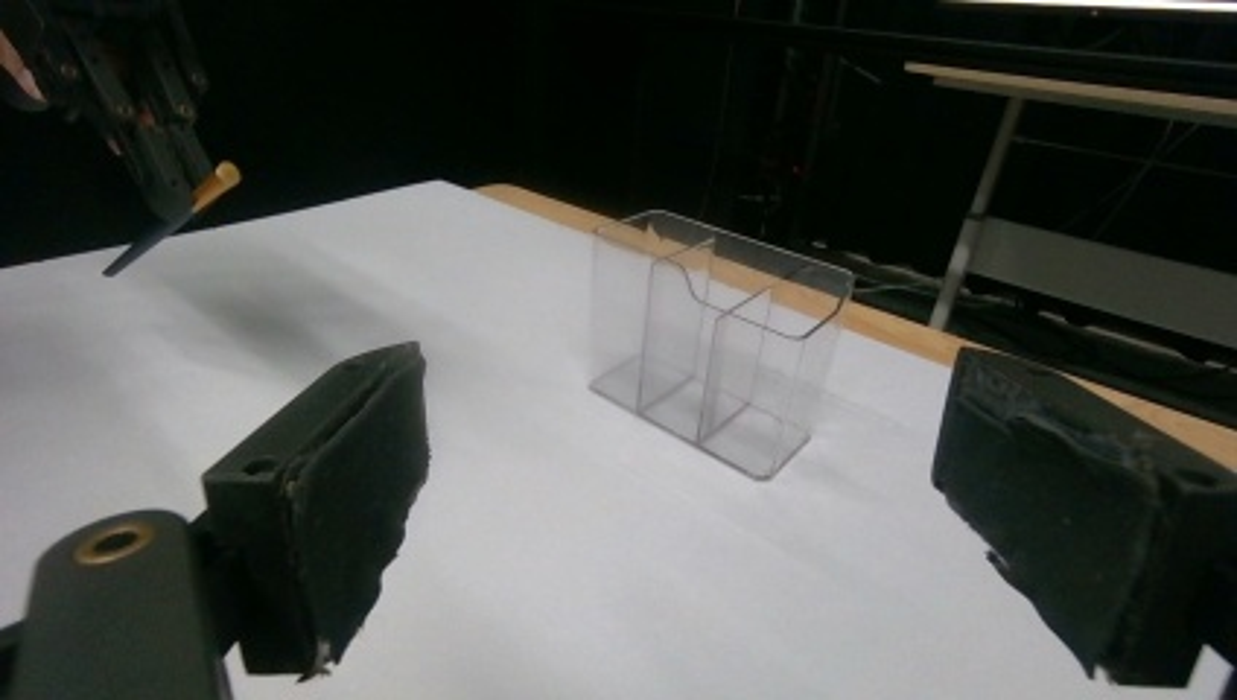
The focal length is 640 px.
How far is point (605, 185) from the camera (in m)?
1.621
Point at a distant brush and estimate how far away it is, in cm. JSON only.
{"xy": [167, 220], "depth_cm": 29.9}
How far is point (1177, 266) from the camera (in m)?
1.373
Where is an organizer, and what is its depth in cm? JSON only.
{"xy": [722, 342], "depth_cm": 31.0}
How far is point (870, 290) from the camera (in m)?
2.005
